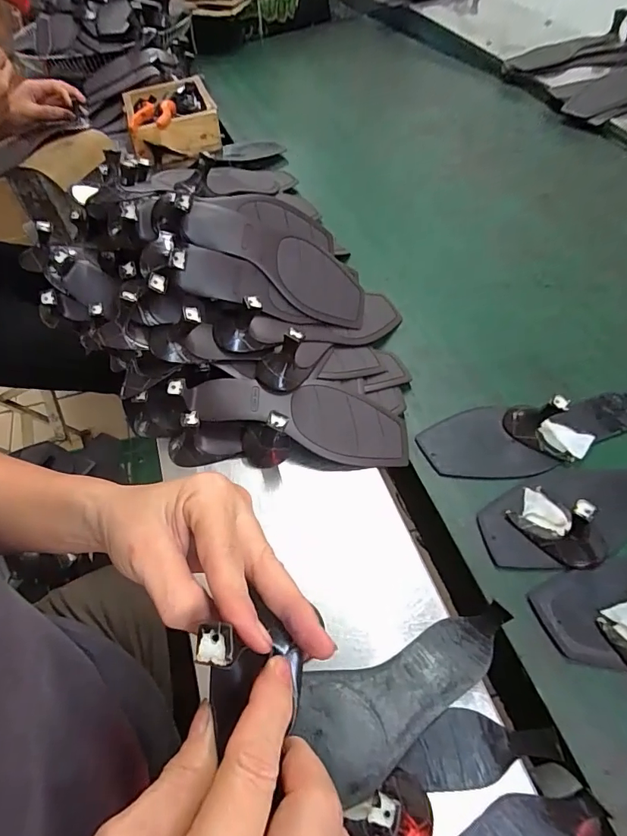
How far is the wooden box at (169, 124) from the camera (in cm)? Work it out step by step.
Opposite edges: (128, 130), (217, 109)
Physical span ≈ 16.2 cm
Apparent span = √((217 - 128)² + (130 - 109)²) = 91 px
Focal length ≈ 460 px
Distance = focal length × physical span / apparent span = 460 × 16.2 / 91 = 81.9 cm
